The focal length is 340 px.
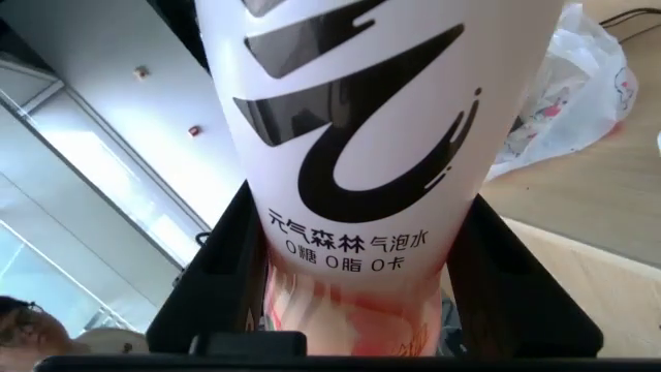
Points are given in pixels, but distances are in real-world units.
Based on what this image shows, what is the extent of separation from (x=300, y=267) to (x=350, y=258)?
15 millimetres

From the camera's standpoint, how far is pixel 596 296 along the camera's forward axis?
1.253 feet

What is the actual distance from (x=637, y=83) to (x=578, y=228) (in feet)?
0.923

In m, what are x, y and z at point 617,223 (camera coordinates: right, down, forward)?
(0.280, 0.035, 0.325)

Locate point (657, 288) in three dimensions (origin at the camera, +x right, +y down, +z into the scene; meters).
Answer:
(0.271, 0.084, 0.276)

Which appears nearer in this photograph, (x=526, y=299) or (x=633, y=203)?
(x=526, y=299)

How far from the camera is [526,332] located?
6.7 cm

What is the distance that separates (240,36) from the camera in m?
0.055

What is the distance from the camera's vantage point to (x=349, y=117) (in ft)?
0.191

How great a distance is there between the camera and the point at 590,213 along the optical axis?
0.353 meters

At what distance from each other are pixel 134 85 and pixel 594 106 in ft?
10.708

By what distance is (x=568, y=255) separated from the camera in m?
0.361

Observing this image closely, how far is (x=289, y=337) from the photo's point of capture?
0.063 meters

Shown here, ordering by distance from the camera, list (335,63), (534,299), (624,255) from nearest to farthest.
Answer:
(335,63) < (534,299) < (624,255)

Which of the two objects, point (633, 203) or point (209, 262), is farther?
point (633, 203)

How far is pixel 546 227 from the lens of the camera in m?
0.376

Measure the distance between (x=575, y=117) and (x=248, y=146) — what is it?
513mm

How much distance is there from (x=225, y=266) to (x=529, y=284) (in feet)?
0.235

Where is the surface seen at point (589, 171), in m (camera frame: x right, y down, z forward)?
(0.311, -0.019, 0.398)

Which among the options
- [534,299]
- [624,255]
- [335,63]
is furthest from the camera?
[624,255]

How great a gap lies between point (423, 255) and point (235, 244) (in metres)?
0.048

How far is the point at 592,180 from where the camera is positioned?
38.5cm

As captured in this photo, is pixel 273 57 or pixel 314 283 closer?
pixel 273 57
